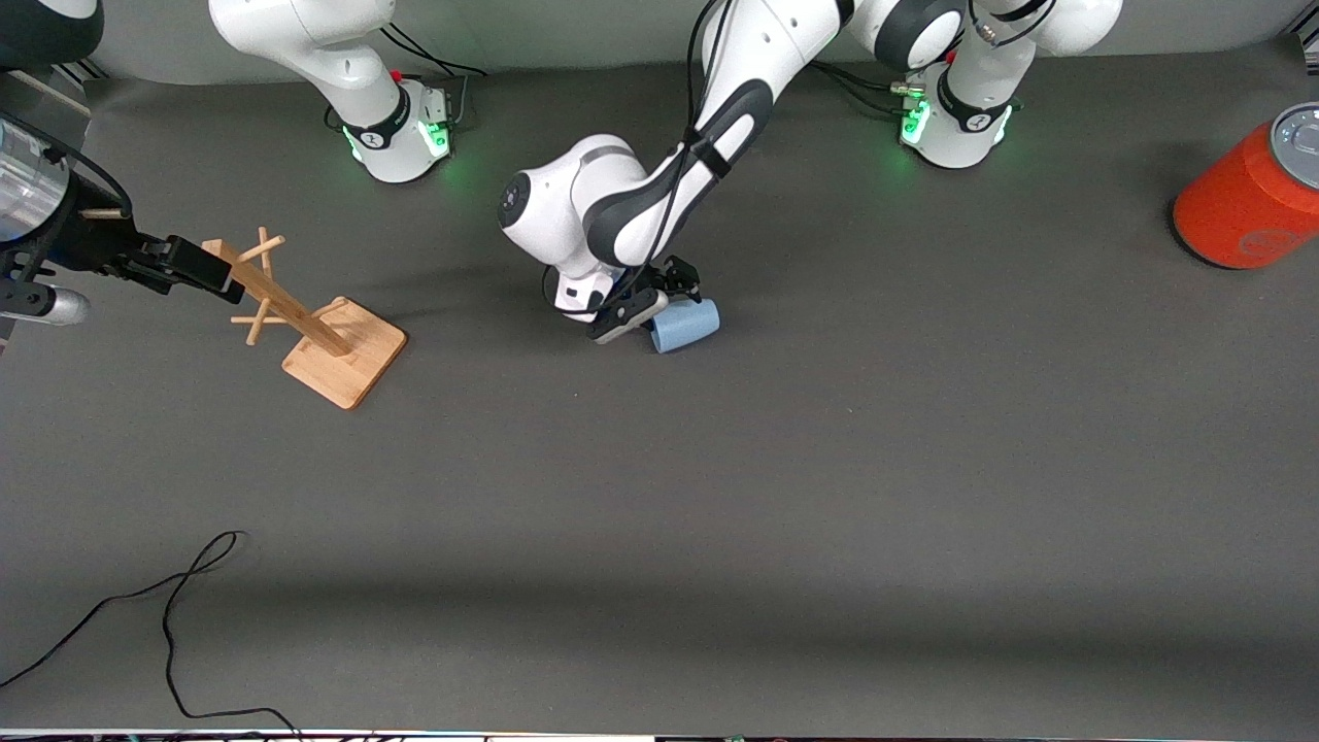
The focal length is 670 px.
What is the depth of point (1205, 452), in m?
1.024
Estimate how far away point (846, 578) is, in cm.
98.8
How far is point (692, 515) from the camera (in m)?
1.031
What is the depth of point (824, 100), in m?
1.291
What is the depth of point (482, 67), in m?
1.354
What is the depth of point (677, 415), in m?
1.087
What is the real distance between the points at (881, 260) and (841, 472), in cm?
38.6
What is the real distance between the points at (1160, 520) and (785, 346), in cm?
60.5
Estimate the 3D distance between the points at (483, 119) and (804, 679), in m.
1.135
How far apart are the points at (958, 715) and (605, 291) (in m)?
0.751
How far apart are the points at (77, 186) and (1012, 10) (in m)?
1.043
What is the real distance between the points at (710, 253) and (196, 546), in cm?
95.1
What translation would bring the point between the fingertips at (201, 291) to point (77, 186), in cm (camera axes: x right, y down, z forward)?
0.1, -6.7, -14.8
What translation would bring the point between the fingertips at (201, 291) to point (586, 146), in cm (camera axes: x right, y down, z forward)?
38.7, -17.7, 8.6
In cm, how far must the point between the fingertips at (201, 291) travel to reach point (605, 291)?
44.3
